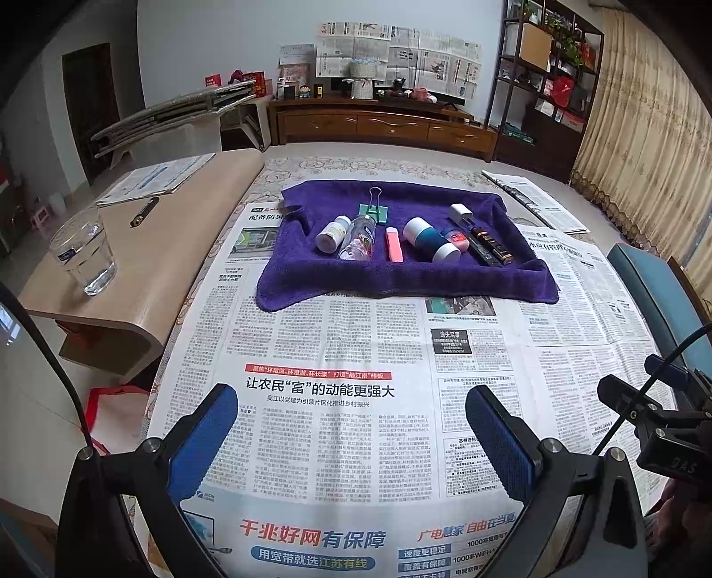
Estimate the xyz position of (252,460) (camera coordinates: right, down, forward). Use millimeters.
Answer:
(-80, 122, 186)

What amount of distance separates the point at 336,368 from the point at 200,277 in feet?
0.71

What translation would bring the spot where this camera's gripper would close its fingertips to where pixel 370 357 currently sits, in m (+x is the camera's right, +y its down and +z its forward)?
(0.017, 0.010, 0.122)

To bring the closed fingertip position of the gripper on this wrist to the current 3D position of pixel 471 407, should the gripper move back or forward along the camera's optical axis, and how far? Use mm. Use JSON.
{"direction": "back", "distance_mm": 27}

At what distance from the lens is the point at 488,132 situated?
5.547 ft

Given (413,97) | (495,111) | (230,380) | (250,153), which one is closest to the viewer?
(230,380)

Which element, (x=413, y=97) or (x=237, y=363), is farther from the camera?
(x=413, y=97)

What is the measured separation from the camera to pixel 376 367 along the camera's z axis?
9.69 inches

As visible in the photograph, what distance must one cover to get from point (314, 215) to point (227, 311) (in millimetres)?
191

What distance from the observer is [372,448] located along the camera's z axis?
0.655 ft

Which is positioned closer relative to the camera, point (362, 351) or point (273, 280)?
point (362, 351)

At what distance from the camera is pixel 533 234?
0.41 m

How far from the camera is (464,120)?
5.687 ft

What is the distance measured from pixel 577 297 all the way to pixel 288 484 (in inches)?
18.06

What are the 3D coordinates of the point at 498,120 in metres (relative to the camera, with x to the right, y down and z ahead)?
(1.379, -1.773, 1.833)

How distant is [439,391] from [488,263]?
0.19 meters

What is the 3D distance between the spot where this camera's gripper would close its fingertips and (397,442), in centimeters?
11.0

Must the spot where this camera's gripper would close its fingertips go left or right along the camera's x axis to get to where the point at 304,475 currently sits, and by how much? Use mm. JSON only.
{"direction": "left", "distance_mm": 36}

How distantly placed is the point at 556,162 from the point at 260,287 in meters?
2.98

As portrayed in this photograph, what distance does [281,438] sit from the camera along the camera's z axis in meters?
0.20

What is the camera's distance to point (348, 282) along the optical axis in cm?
29.1

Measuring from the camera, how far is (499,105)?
1.72 m

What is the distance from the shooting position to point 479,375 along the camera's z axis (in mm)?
241

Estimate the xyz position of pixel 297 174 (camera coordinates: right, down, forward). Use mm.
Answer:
(-113, -282, 512)

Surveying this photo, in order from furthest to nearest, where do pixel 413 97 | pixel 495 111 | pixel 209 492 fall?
pixel 495 111 > pixel 413 97 > pixel 209 492

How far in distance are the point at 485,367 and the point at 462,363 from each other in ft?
0.09

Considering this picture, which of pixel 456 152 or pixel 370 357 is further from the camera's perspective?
pixel 456 152
